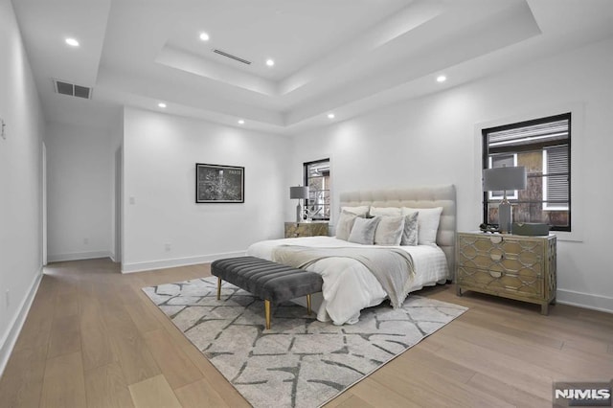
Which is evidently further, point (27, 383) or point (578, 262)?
point (578, 262)

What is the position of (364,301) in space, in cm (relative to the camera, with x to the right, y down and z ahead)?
(52, 88, 271)

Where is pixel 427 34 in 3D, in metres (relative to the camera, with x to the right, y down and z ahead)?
(1.30, -1.83, 3.23)

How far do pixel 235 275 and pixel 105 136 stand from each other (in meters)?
5.47

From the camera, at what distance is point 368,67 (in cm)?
409

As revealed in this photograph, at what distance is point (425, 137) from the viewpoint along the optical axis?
4406mm

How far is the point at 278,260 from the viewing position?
132 inches

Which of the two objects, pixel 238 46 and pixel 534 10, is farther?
pixel 238 46

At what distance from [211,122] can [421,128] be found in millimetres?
3742

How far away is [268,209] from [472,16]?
4.74 m

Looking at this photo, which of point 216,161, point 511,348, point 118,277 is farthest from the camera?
point 216,161

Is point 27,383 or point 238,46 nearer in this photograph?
point 27,383

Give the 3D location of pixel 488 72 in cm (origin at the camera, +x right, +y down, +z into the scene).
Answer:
(222, -161, 367)

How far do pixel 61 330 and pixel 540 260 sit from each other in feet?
14.3

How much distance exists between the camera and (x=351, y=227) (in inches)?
172

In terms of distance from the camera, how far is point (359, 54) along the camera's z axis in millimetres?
3734

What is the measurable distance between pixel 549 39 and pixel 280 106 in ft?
13.1

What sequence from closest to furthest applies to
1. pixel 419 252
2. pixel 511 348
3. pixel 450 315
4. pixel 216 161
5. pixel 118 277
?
1. pixel 511 348
2. pixel 450 315
3. pixel 419 252
4. pixel 118 277
5. pixel 216 161

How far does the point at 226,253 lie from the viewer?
587cm

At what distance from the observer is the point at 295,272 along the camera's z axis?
2.75 meters

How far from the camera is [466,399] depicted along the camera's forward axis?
1.62 m

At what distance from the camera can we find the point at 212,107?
5.09m

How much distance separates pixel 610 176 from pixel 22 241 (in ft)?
18.8
